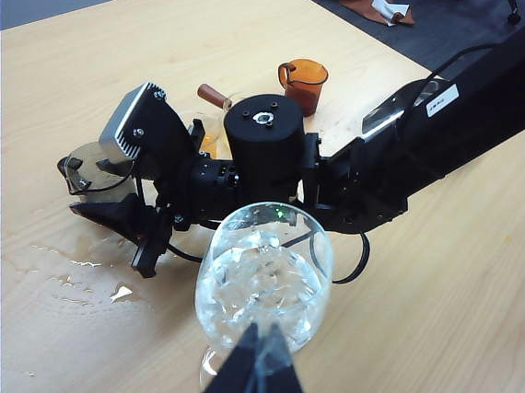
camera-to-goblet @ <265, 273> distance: 0.234 metres.
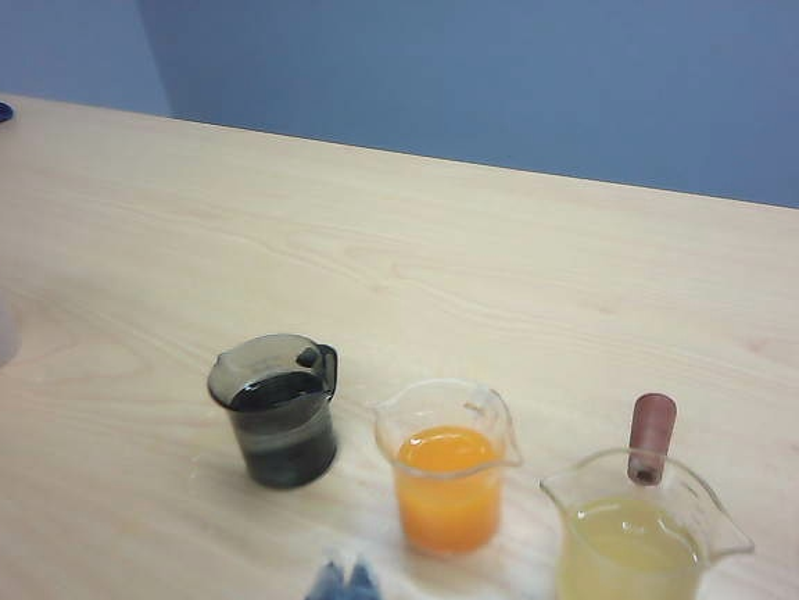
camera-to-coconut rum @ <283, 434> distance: 0.309 metres.
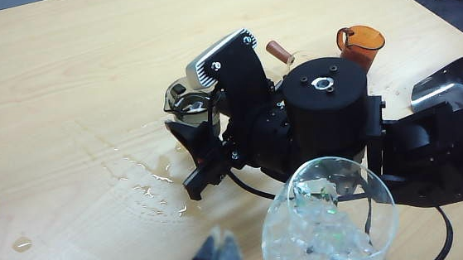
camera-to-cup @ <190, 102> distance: 0.410 metres.
